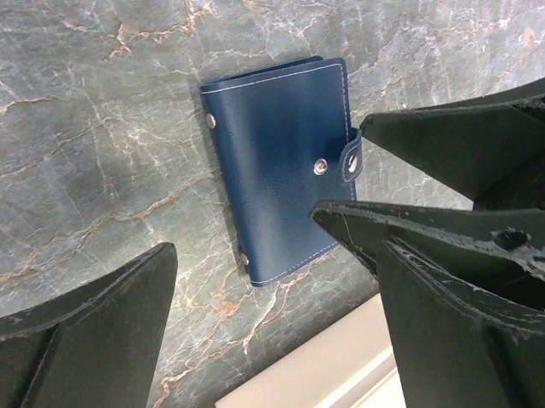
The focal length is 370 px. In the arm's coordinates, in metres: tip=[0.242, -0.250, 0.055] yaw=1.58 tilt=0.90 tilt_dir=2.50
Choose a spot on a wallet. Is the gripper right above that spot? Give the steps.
Wallet: pixel (288, 140)
Where the gripper would land: (220, 227)
Gap right in the picture ≈ 0.027 m
Gap up in the picture ≈ 0.043 m
Picture right, in the arm's axes = (cos(yaw), sin(yaw)) = (cos(1.58), sin(1.58)) = (-0.009, 1.000)
Picture up, in the arm's axes = (-sin(yaw), cos(yaw)) = (-1.000, -0.009)
Move = gap right · picture right + gap up · picture up = 0.027 · (-0.009, 1.000) + 0.043 · (-1.000, -0.009) = (-0.043, 0.027) m
Goal = tip + move = (0.242, -0.250) + (-0.043, 0.027) = (0.199, -0.223) m
Length of the move = √((-0.043)² + 0.027²) = 0.051 m
Lined up (within 0.02 m)? 0.051 ≥ 0.02, so no
